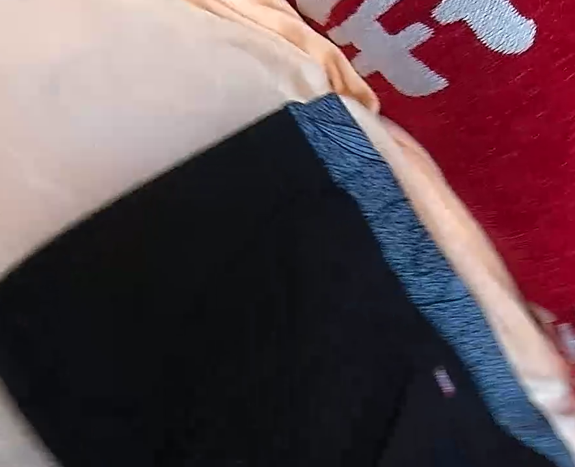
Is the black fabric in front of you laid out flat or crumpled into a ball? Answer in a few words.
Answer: Laid out flat
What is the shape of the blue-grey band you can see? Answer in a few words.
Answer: A long, narrow strip
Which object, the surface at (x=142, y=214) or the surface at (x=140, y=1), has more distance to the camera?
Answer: the surface at (x=140, y=1)
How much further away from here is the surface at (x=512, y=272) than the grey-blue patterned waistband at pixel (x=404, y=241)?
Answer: roughly 2.7 inches
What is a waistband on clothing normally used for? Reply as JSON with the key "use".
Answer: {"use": "holding a garment in place around the waist"}
